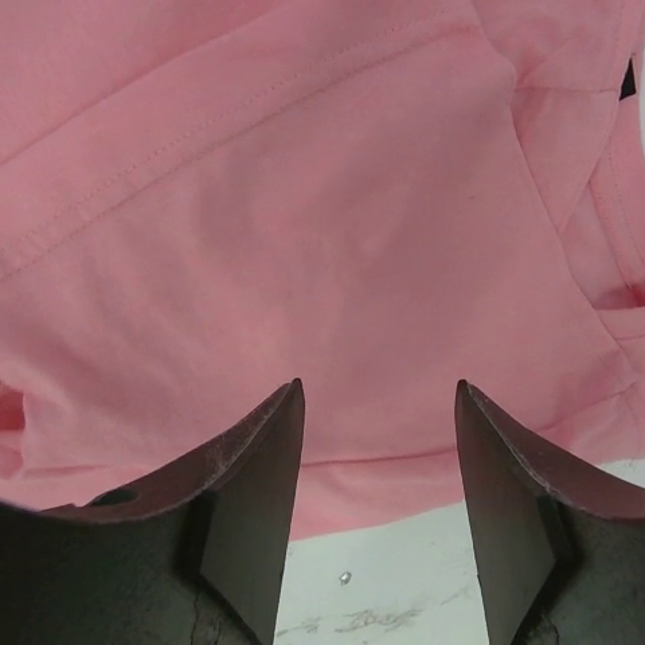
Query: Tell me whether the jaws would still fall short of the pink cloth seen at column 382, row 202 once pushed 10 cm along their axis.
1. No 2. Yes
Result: 1.
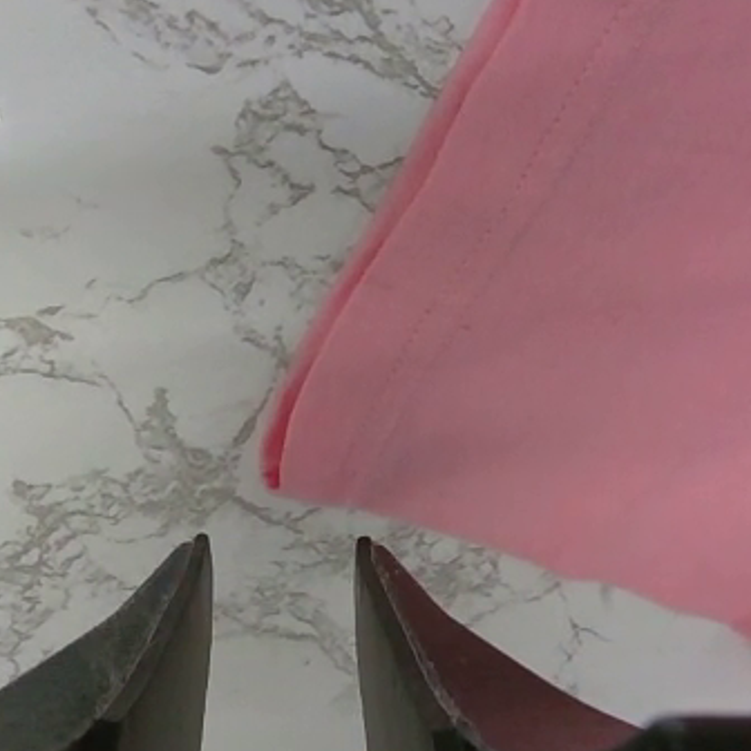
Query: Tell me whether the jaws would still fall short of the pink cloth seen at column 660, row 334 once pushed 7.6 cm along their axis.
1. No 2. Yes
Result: 1.
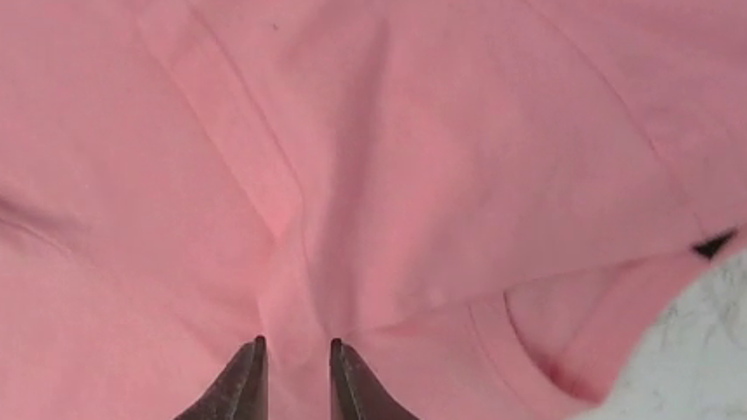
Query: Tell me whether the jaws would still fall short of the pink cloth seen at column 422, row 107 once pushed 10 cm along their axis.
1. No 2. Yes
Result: 2.
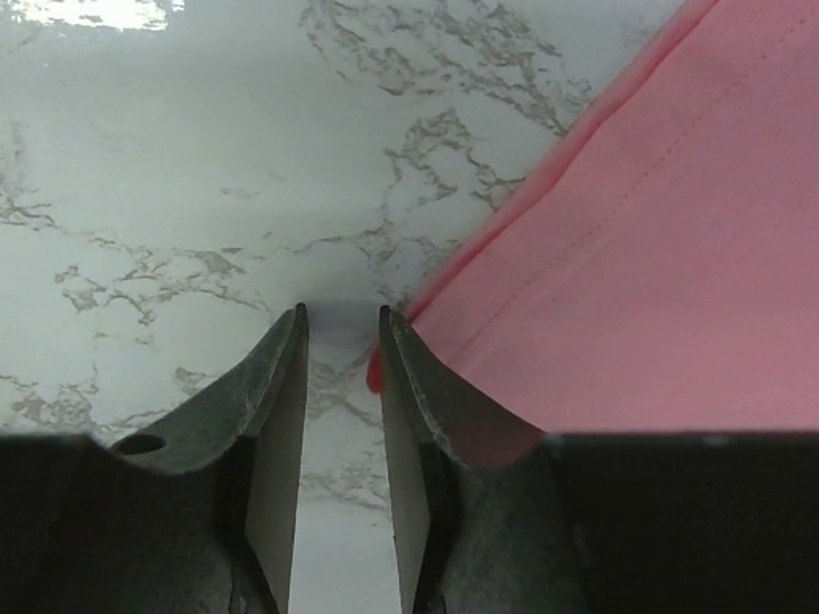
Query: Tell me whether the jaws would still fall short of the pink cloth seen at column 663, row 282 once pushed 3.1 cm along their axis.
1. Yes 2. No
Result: 2.
